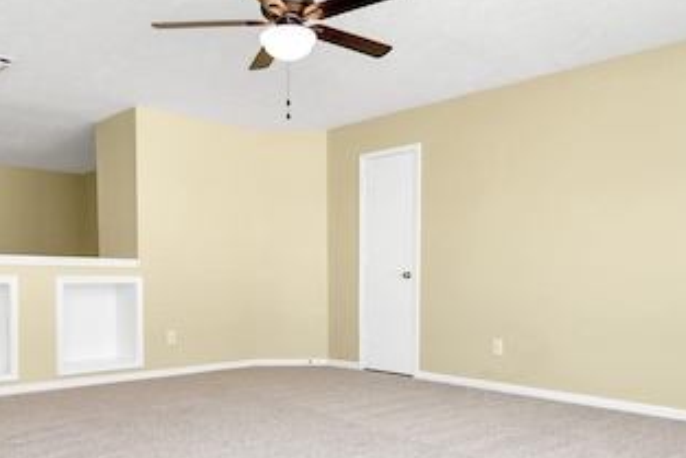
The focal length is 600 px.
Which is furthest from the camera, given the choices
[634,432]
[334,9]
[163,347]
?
[163,347]

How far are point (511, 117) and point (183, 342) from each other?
369cm

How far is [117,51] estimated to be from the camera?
420 centimetres

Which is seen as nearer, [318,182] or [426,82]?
[426,82]

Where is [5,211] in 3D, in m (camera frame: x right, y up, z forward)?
(-4.76, 0.23, 8.09)

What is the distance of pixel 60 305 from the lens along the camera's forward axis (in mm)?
5072

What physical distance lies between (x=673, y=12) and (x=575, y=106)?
1038 mm

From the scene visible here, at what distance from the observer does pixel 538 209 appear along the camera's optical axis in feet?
16.4

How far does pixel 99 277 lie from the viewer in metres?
5.36

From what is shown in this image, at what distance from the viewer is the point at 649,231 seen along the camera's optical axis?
14.5 ft

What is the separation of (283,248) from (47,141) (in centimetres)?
305

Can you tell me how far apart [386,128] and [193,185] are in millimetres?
2009

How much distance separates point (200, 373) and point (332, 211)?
7.26 feet

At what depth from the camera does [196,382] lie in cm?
532

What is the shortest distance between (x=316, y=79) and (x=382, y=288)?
2193mm

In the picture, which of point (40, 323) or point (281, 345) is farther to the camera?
point (281, 345)

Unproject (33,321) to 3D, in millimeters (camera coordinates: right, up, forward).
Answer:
(-2676, -799, 4910)

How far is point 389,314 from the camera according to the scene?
5.98 metres

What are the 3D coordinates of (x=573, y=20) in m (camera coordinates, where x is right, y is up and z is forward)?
(1.39, 1.26, 3.97)

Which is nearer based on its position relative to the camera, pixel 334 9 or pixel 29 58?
pixel 334 9

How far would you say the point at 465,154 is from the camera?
18.0 ft

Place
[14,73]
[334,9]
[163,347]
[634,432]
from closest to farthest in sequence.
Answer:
[334,9]
[634,432]
[14,73]
[163,347]

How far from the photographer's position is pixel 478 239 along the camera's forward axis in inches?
211
